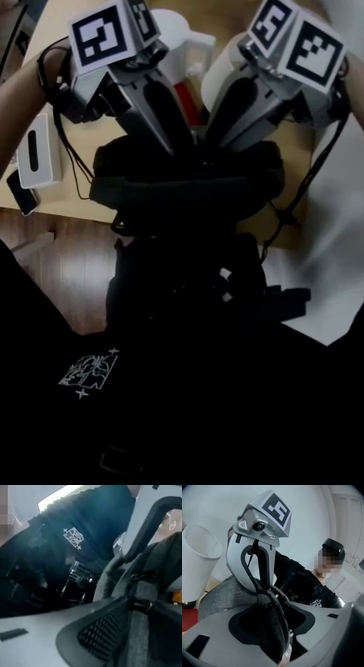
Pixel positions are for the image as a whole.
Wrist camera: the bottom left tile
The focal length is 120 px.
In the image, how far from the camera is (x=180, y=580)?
0.100m

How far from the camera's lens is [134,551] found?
12.3 centimetres

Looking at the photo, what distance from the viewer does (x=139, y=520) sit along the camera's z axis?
10.3 centimetres

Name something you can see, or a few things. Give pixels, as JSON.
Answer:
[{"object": "grey strap", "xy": [131, 651]}]

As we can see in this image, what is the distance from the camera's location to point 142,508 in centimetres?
9.6
